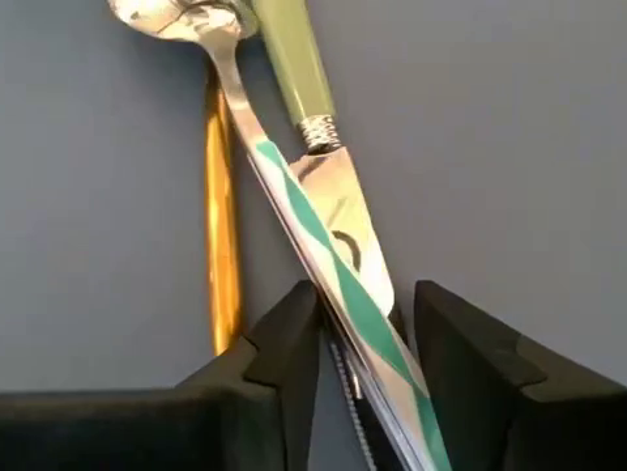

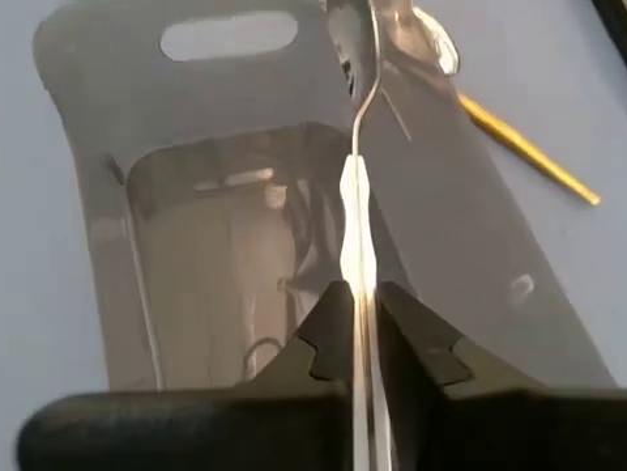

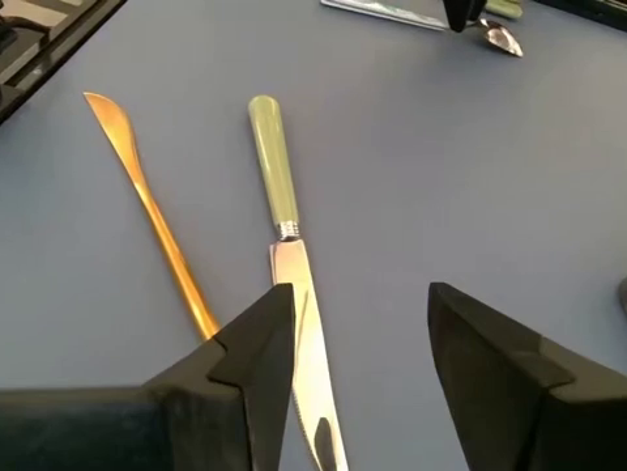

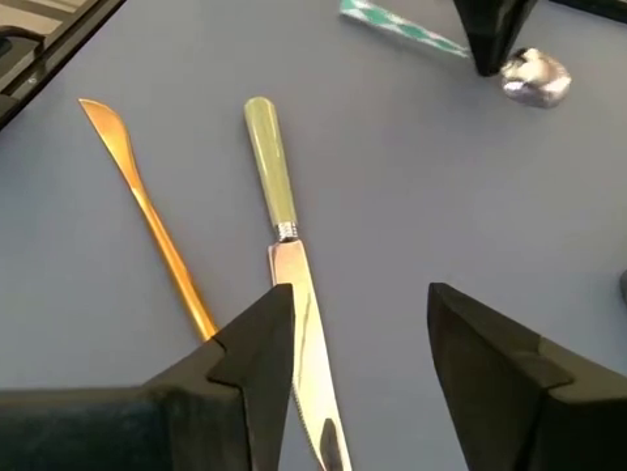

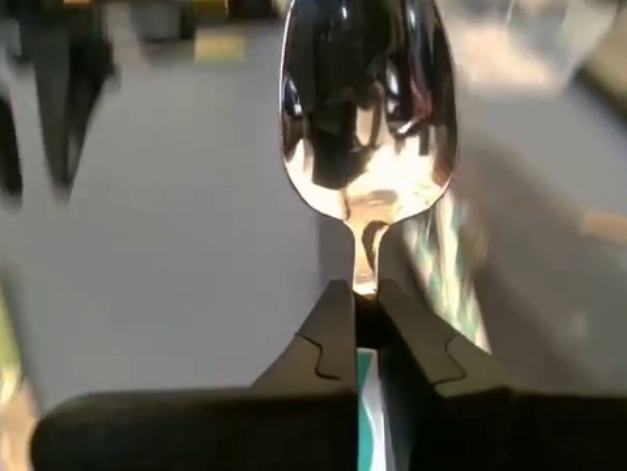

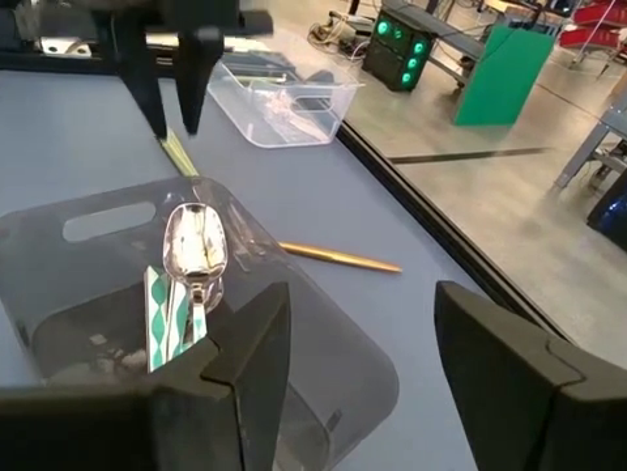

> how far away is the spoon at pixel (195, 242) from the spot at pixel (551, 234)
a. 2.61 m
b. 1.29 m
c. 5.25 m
a
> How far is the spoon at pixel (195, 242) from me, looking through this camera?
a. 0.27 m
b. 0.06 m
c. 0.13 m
a
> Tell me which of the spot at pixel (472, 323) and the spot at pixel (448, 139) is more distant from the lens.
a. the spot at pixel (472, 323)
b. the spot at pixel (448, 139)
b
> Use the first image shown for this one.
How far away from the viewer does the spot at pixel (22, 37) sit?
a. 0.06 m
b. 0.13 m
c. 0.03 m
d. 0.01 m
b
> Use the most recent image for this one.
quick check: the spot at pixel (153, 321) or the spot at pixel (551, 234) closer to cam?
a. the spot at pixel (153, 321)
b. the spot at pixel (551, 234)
a
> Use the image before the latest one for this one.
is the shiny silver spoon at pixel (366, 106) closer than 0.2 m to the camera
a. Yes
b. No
a
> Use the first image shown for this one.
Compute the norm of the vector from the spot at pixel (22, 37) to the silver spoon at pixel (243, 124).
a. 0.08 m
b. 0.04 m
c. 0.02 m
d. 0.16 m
a
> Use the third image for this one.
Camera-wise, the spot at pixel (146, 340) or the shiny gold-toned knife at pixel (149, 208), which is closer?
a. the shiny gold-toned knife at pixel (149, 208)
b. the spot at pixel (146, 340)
b
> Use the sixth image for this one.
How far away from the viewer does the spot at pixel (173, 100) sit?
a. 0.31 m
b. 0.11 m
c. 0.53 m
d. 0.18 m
c
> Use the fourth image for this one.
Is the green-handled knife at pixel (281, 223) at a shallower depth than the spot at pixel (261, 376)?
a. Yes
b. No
b
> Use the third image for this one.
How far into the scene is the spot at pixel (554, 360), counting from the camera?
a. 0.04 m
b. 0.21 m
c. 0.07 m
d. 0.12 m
c
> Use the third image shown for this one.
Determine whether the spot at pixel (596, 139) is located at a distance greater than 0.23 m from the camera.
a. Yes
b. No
a
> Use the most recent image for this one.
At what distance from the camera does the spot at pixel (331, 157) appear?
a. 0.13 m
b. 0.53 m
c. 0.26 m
b
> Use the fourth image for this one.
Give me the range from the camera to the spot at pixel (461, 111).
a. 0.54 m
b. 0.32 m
b
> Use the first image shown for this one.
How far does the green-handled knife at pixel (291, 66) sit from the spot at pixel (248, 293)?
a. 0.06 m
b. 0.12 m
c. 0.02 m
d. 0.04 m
a
